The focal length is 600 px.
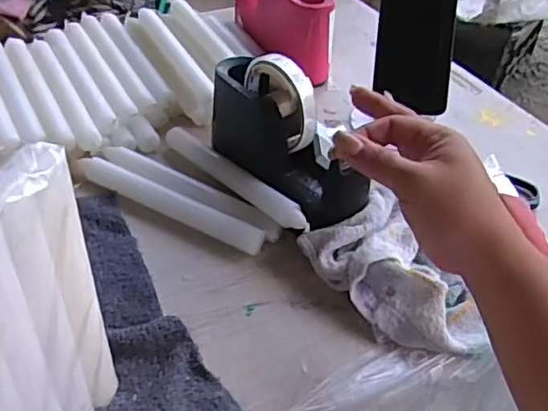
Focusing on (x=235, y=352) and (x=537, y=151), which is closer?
(x=235, y=352)

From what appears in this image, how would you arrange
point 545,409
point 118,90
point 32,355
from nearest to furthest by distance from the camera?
point 32,355 → point 545,409 → point 118,90

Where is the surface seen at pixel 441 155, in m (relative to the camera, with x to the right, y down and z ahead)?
(0.097, -0.029, 0.348)

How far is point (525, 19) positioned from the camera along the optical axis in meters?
2.005

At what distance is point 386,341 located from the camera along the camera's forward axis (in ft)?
1.496

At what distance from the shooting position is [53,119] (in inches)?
22.89

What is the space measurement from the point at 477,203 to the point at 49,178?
227mm

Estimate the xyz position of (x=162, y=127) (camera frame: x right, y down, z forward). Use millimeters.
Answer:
(-119, -83, 645)

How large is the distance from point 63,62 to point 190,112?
148 millimetres

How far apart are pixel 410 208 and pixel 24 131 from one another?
0.384 metres

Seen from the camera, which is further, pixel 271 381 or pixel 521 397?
pixel 271 381

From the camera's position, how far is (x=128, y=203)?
553 mm

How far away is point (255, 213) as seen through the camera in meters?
0.534

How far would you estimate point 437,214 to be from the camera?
1.136ft

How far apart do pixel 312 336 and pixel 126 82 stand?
1.107 feet

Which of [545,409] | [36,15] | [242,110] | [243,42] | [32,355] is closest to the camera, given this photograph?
[32,355]

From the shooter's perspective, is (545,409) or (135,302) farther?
(135,302)

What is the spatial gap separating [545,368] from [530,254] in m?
0.064

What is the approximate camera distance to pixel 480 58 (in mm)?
2064

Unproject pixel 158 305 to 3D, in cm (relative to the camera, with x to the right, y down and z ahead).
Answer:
(-8.8, 7.6, 46.8)

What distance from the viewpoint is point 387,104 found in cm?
40.7

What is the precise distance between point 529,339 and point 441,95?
0.314 m

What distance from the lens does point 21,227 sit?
26.4cm
